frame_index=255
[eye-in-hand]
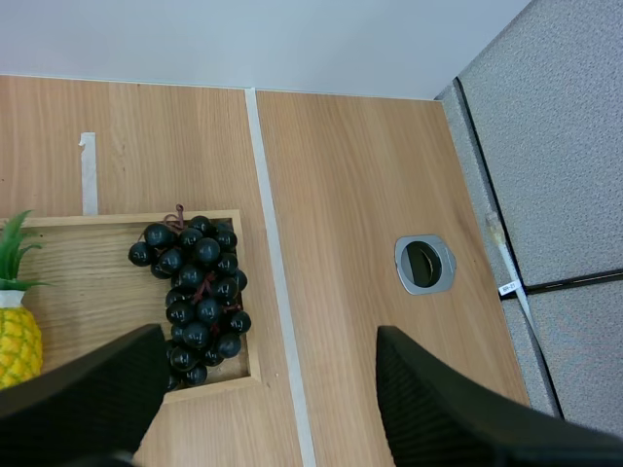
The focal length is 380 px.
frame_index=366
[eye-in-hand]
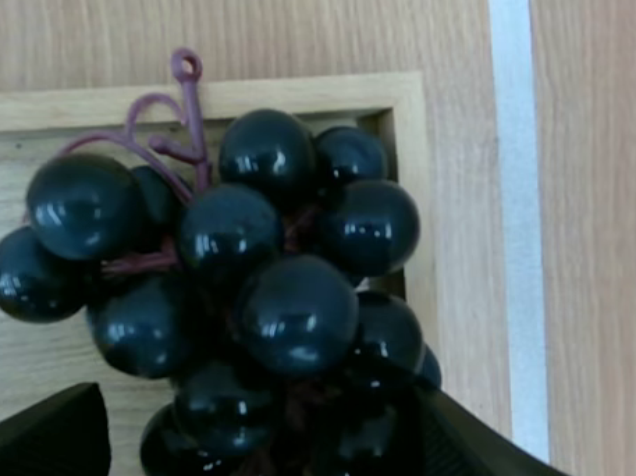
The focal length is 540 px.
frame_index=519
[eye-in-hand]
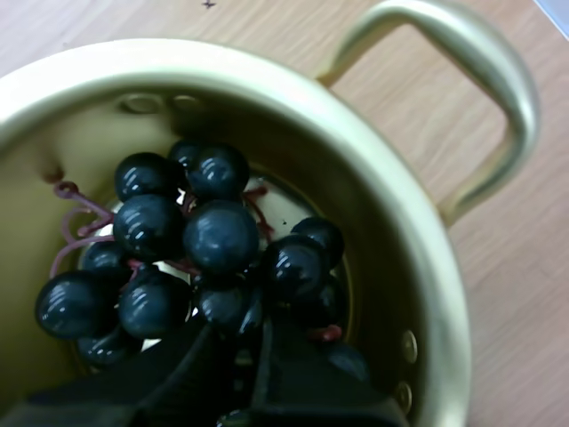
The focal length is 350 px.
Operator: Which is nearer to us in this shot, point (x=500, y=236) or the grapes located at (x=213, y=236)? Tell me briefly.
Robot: That would be the grapes located at (x=213, y=236).
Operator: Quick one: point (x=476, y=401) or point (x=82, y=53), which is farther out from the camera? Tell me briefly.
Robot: Looks like point (x=476, y=401).
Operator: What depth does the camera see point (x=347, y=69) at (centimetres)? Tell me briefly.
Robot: I'd estimate 15.4 cm.
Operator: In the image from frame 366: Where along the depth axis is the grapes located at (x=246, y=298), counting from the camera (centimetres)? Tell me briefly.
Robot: I'd say 9.0 cm.
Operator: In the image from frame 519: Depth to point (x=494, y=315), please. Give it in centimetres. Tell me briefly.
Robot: It's 15.3 cm away.
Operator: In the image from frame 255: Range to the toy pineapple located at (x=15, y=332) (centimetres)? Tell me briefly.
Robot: It's roughly 25.0 cm from the lens.
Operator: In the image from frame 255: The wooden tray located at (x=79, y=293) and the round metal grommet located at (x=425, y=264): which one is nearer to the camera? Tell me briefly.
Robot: The wooden tray is in front.
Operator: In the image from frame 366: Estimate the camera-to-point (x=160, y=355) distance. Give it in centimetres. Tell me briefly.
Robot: It's roughly 9.6 cm from the lens.
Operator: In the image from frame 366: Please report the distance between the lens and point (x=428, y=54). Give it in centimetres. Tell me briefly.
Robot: 15.0 cm or so.
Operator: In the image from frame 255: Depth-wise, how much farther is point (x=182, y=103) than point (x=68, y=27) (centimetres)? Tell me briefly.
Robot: 8.5 cm behind.
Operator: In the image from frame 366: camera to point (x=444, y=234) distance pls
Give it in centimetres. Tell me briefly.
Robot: 15.5 cm or so.
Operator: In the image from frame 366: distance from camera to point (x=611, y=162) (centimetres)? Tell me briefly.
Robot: It's roughly 15.9 cm from the lens.
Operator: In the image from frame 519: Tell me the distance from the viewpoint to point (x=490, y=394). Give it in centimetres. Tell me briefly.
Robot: The camera is 15.2 cm from point (x=490, y=394).
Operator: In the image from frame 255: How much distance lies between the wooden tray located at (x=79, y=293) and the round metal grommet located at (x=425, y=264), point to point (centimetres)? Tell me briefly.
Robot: It's about 34.8 cm.
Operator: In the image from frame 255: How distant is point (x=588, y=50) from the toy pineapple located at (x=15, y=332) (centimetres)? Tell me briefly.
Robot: Estimated: 50.8 cm.
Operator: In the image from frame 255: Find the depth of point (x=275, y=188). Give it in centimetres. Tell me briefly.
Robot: Point (x=275, y=188) sits about 40.3 cm away.
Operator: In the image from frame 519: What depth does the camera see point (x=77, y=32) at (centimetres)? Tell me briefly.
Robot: About 16.1 cm from the camera.
